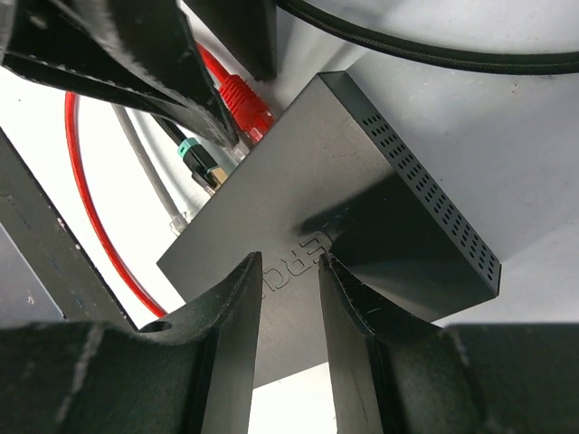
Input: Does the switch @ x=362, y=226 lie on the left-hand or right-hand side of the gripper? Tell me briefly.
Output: To line up with the switch @ x=362, y=226, the gripper must shift right.
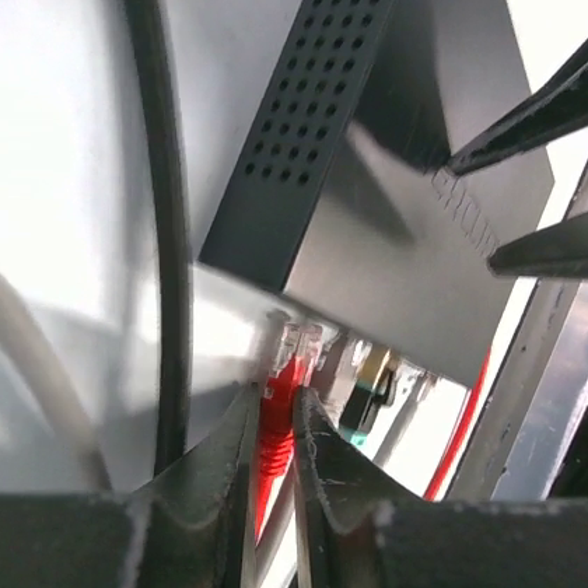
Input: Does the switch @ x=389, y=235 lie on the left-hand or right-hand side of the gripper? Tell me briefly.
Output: To line up with the switch @ x=389, y=235, the gripper must shift right.
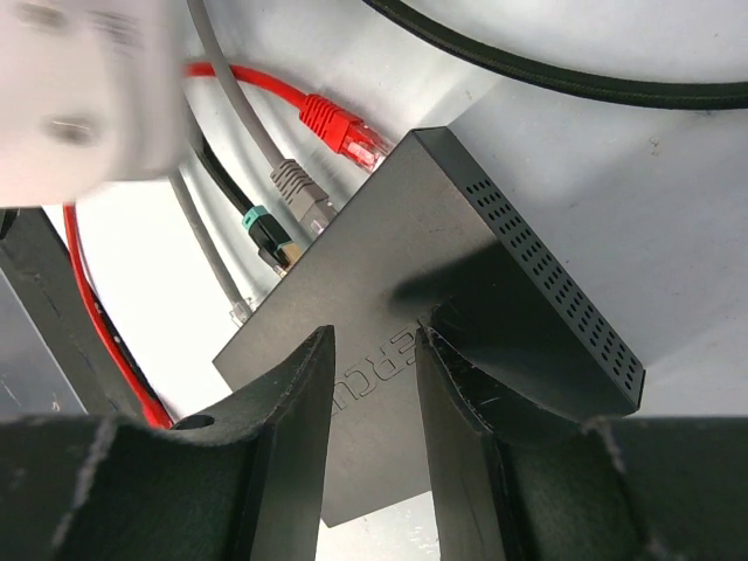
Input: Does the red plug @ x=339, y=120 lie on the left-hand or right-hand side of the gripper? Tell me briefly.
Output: To line up with the red plug @ x=339, y=120, the gripper must shift left.
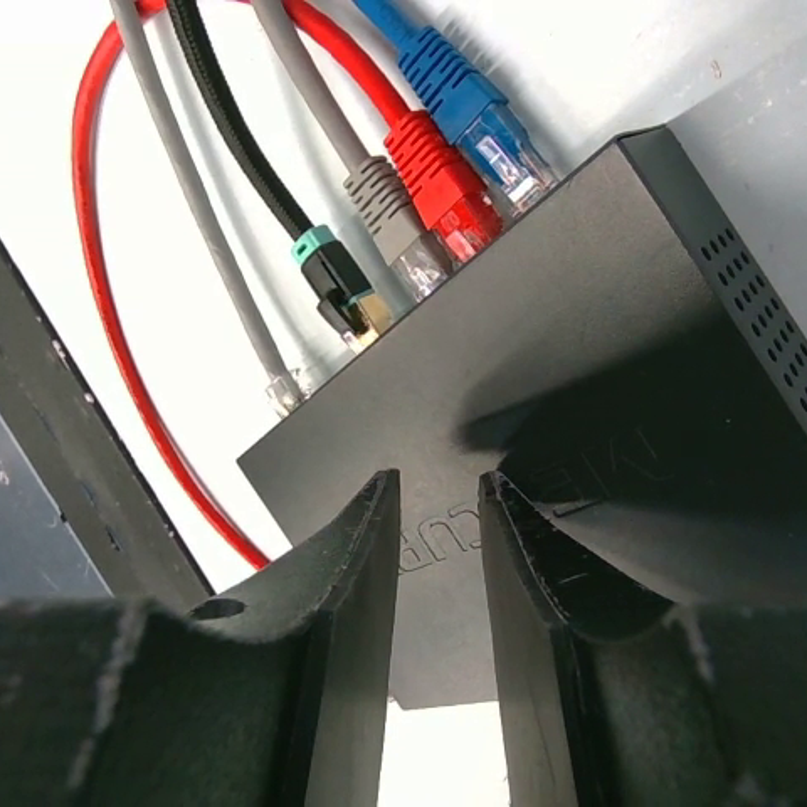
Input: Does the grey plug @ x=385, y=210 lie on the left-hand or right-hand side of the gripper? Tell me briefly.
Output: To line up with the grey plug @ x=385, y=210, the gripper must shift left.
